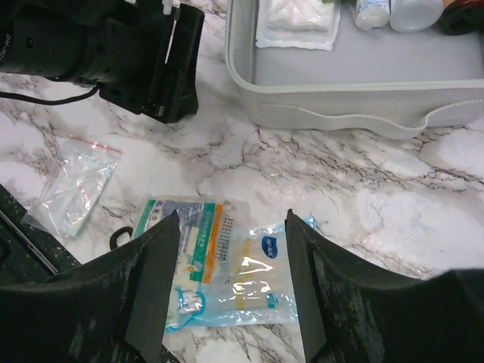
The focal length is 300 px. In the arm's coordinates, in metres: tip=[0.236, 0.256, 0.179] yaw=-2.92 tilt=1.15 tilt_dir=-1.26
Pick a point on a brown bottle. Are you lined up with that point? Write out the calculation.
Brown bottle: at (463, 17)
Going straight down, the gripper lands at: (269, 243)
Offset right in the image ≈ 0.198 m
Offset up in the image ≈ 0.204 m
Image right, in the arm's axes = (cos(yaw), sin(yaw)) = (cos(-2.92), sin(-2.92)) = (-0.976, -0.220)
Image up, in the arm's axes = (-sin(yaw), cos(yaw)) = (0.220, -0.976)
Move = offset right * image right + offset up * image up = 0.198 * (-0.976, -0.220) + 0.204 * (0.220, -0.976) = (-0.148, -0.243) m
Goal = tip + move = (0.236, 0.256) + (-0.148, -0.243) = (0.088, 0.013) m
Length of the move = sqrt((-0.148)^2 + (-0.243)^2) = 0.285 m
Lined up (within 0.02 m)? 0.285 >= 0.02, so no
